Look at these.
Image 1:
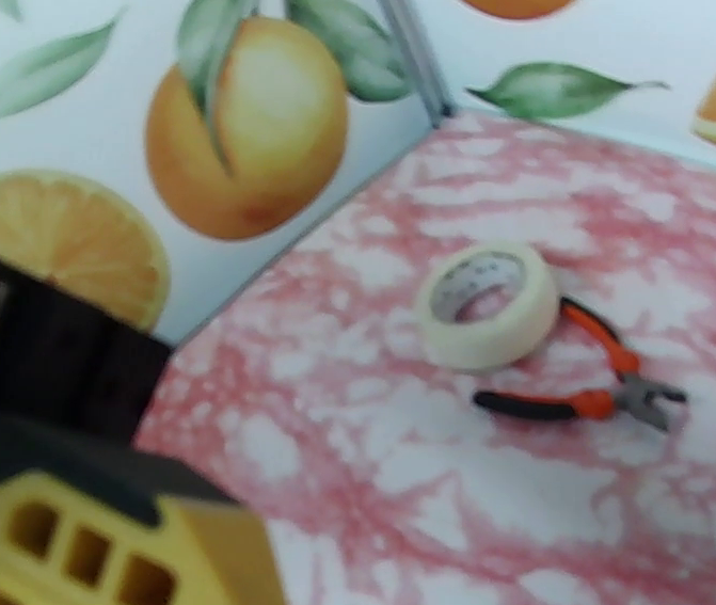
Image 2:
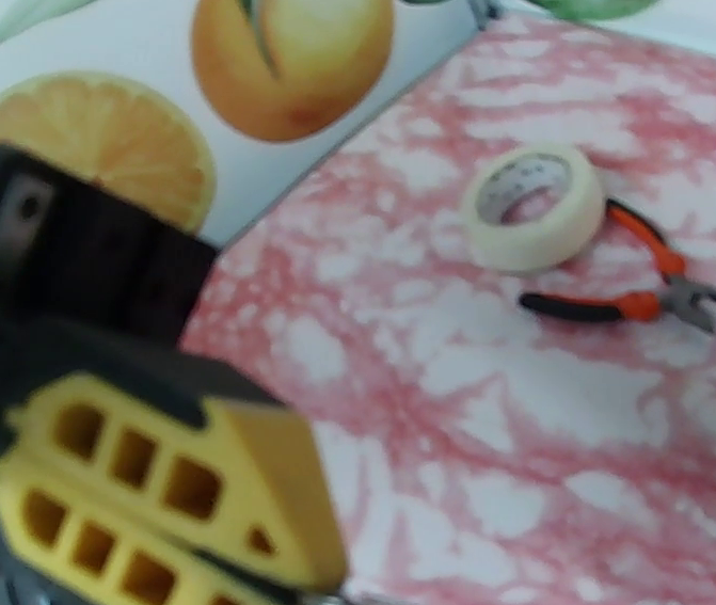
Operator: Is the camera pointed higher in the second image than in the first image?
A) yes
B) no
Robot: B
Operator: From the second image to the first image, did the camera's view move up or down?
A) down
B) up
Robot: B
